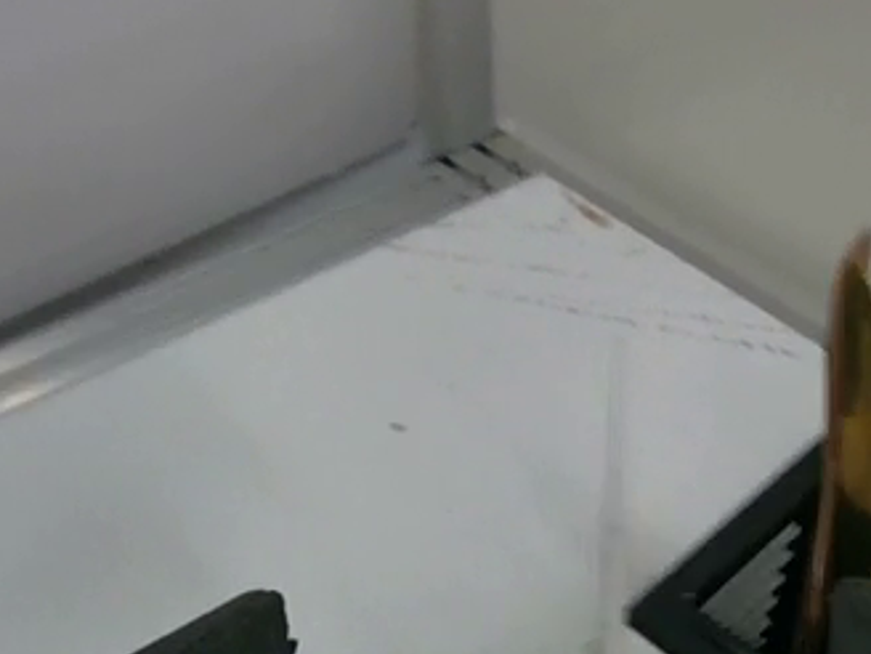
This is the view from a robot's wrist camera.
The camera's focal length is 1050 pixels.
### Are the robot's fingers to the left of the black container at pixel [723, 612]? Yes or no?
yes

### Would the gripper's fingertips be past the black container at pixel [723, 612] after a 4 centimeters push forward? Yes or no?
no

